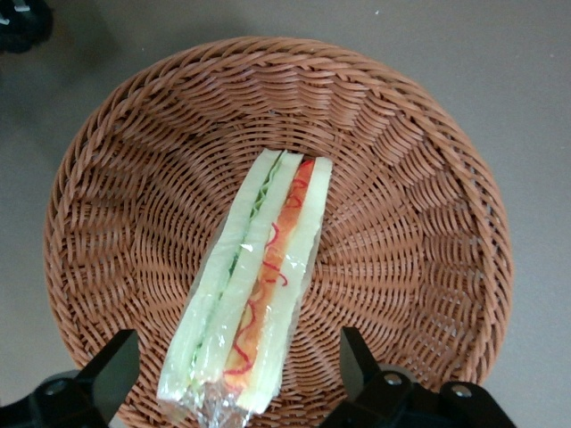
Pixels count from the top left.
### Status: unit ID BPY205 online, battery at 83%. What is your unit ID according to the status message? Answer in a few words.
Unit ID BPY205

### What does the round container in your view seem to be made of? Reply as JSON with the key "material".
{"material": "wicker"}

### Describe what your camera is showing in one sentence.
A sandwich in clear plastic wrap lies in a round brown woven basket on a grey surface, with two black gripper fingers at the bottom of the view.

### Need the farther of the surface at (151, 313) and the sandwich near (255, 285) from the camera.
surface at (151, 313)

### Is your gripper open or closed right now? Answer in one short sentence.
My gripper is open.

